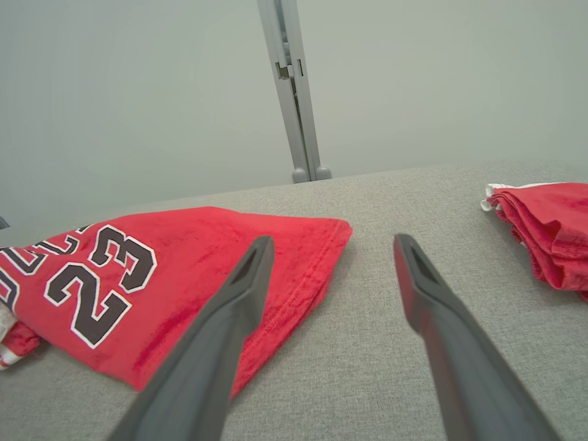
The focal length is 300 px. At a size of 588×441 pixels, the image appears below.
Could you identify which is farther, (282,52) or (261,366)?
(282,52)

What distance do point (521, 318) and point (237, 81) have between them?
2.345 feet

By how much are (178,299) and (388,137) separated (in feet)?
2.173

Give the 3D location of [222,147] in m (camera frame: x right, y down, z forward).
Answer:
(-0.189, -0.193, 0.818)

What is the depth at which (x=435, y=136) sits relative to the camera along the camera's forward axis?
73.6 cm

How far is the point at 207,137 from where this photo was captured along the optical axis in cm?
80.5

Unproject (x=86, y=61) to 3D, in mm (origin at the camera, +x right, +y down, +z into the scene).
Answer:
(-480, -369, 722)

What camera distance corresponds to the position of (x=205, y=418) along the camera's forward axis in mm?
59

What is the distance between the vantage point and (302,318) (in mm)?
252

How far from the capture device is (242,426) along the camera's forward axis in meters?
0.204

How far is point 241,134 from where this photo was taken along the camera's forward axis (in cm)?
79.2

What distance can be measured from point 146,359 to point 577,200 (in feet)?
1.352

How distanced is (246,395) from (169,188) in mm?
785

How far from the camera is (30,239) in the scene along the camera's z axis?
491 mm

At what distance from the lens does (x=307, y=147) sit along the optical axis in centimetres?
79.7

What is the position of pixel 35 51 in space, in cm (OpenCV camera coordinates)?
(-59.6, -39.0, 71.7)

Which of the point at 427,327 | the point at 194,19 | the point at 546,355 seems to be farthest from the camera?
the point at 194,19

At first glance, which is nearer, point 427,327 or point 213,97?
point 427,327

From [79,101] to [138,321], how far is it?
76.1cm

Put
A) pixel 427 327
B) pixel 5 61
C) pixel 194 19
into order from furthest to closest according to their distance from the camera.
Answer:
1. pixel 5 61
2. pixel 194 19
3. pixel 427 327

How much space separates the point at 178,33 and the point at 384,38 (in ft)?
1.478

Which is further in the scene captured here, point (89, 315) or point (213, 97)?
point (213, 97)

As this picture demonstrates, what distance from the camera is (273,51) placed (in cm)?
67.8
